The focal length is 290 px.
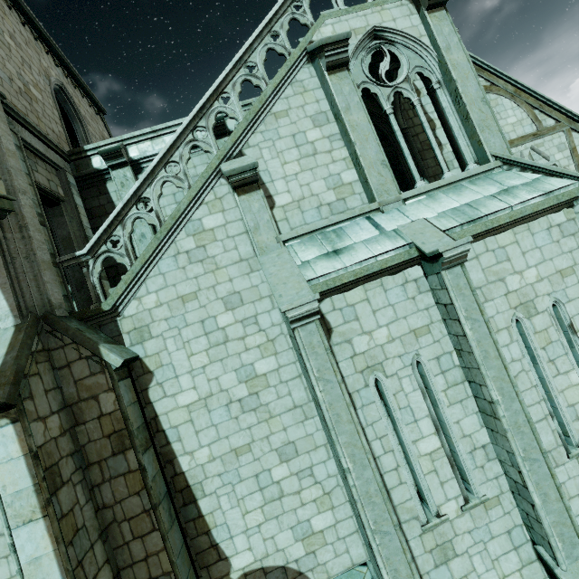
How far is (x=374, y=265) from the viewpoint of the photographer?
5914 mm

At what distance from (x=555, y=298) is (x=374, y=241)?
13.8 feet

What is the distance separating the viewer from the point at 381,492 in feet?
16.8

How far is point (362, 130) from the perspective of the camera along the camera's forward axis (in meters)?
7.07

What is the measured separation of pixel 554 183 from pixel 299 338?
683 centimetres

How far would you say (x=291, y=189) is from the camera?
7.21m

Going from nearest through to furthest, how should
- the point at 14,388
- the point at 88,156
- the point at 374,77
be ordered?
the point at 14,388, the point at 88,156, the point at 374,77

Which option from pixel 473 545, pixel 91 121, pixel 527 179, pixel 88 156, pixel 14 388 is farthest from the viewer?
pixel 91 121

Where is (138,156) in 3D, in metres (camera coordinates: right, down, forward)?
(-4.83, -4.25, 9.28)

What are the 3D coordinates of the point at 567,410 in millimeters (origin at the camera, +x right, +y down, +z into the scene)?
(5897, 2560, 6137)

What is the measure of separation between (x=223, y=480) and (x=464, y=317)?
6.10 m

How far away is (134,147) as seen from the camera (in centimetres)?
932

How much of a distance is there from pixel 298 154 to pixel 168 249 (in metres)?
3.99

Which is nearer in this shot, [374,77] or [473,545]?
[473,545]

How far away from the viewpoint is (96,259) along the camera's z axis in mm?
6555

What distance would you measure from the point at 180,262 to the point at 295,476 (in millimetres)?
5540

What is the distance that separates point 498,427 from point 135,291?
26.4ft

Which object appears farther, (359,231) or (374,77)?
(374,77)

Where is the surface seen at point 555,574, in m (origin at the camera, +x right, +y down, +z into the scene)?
(4.84, 5.18, 5.25)

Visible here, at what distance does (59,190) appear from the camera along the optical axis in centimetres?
823

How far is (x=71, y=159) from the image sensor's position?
9.02 m

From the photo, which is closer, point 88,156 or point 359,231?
point 359,231

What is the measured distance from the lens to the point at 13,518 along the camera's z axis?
14.7 ft
